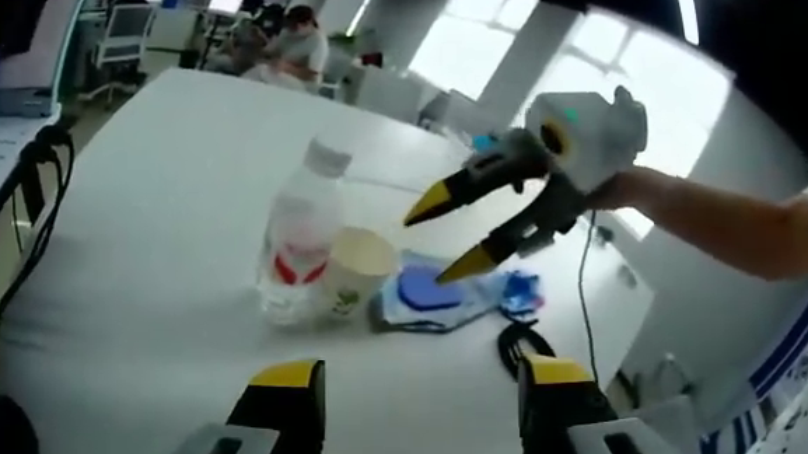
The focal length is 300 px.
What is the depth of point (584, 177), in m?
0.18
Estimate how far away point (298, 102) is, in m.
0.80
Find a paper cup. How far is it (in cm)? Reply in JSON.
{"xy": [364, 257], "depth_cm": 27.0}
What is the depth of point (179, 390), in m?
0.15
